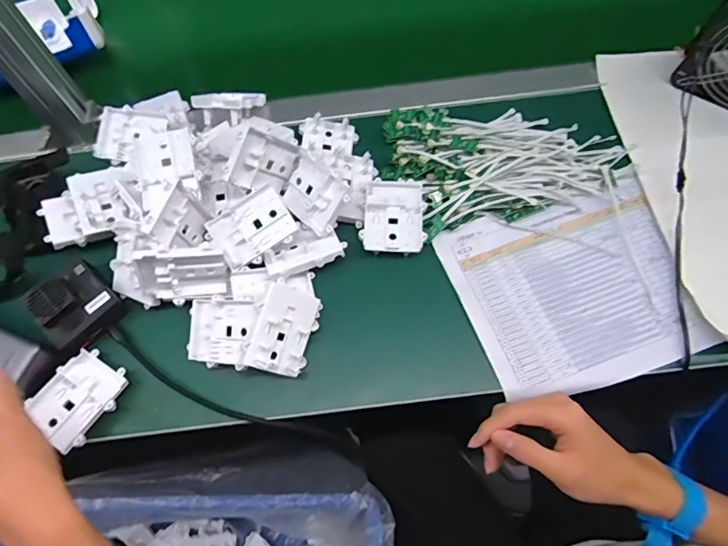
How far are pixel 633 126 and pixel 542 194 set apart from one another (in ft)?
0.496

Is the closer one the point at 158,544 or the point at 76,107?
the point at 76,107

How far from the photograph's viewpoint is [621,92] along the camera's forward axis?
578 mm

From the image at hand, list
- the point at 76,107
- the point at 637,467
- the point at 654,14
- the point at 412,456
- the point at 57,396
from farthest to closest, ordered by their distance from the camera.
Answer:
the point at 654,14 > the point at 412,456 > the point at 76,107 > the point at 57,396 > the point at 637,467

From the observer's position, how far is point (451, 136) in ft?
1.775

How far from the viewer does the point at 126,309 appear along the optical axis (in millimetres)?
486

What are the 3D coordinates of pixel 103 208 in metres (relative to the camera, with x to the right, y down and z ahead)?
(-0.283, -0.071, 0.500)

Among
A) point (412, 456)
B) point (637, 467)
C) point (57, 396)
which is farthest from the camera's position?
point (412, 456)

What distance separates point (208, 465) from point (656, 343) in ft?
2.136

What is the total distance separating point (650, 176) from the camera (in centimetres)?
53.2

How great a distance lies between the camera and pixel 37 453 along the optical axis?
1.048 feet

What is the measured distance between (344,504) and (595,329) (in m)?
0.355

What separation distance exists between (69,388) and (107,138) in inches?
11.24

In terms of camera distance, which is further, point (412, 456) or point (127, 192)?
point (412, 456)

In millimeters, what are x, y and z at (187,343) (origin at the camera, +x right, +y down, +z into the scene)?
(-180, 72, 474)

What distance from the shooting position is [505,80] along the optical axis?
0.603 meters

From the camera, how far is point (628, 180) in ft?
1.758

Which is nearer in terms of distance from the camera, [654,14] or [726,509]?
[726,509]

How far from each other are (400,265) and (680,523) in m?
0.315

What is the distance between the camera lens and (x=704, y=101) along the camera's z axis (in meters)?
0.572

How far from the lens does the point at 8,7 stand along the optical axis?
416 mm

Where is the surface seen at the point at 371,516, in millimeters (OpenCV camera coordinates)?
(8, 291, 567)

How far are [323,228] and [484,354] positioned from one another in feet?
0.677
